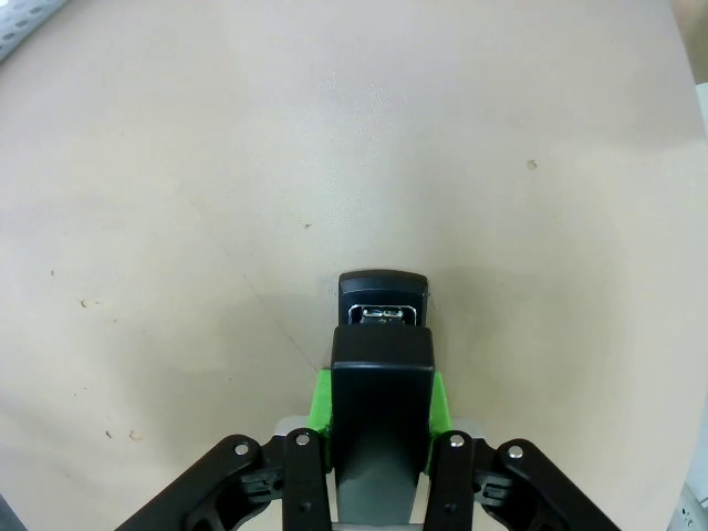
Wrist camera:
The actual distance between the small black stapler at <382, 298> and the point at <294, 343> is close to 42 mm.
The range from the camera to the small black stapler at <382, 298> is 141 mm.
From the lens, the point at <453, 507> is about 78 mm away.
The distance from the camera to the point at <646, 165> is 115 mm.
